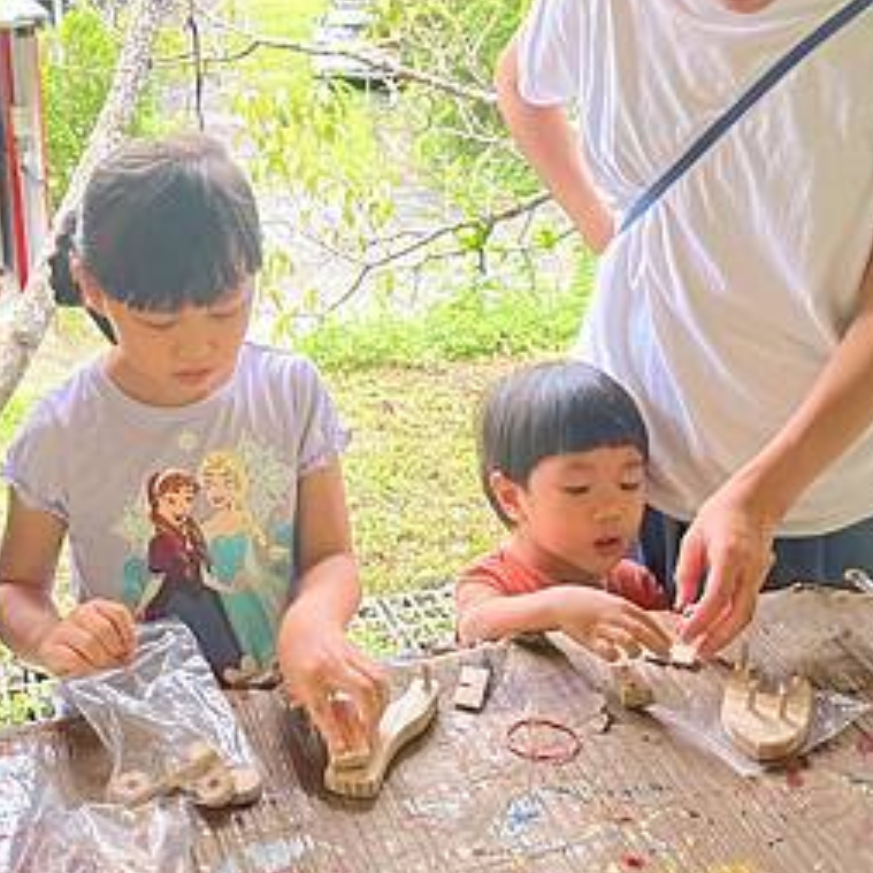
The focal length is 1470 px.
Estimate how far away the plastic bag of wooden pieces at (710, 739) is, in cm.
111.3
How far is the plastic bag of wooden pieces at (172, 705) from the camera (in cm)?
111.1
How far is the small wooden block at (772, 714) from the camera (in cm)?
108.9
